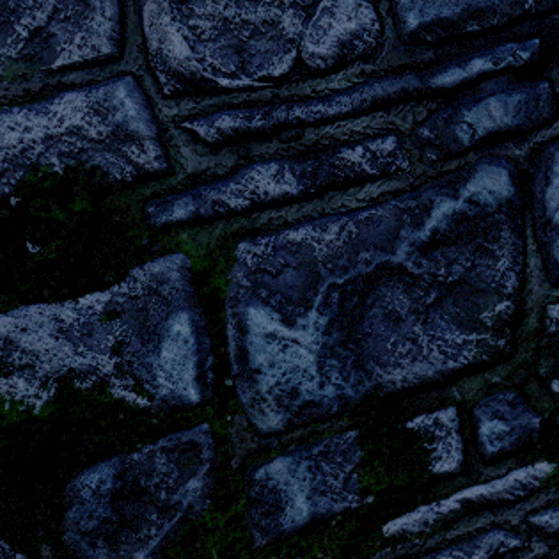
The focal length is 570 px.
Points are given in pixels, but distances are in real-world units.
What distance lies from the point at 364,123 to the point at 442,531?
5.46ft

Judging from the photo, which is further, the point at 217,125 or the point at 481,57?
the point at 481,57

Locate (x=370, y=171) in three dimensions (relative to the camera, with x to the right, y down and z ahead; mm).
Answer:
(312, -404, 2110)

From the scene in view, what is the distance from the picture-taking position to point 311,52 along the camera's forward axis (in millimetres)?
1942

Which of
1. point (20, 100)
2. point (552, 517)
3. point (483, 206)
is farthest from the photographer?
point (552, 517)

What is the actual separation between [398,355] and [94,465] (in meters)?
1.20

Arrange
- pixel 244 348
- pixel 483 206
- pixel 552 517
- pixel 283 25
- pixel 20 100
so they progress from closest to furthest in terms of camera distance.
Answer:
pixel 20 100
pixel 283 25
pixel 244 348
pixel 483 206
pixel 552 517

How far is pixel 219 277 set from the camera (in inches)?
79.6

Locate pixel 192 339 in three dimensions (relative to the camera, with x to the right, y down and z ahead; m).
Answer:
(-0.32, 0.21, 2.04)

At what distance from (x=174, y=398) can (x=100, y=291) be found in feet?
1.56

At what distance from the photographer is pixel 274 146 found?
198cm

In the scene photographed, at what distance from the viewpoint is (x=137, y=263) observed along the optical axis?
1917 mm

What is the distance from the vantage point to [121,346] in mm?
1965

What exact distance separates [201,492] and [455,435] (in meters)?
1.02

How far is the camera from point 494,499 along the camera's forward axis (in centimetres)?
260

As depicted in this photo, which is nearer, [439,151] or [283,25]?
[283,25]

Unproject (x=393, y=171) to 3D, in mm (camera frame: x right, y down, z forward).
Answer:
(397, -407, 2138)

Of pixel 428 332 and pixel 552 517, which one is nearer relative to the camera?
pixel 428 332

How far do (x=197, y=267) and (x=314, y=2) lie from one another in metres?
1.00

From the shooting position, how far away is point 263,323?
2.11 metres

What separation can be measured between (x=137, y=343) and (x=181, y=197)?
0.54 metres

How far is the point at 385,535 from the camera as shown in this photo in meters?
2.47

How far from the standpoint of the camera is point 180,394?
207cm
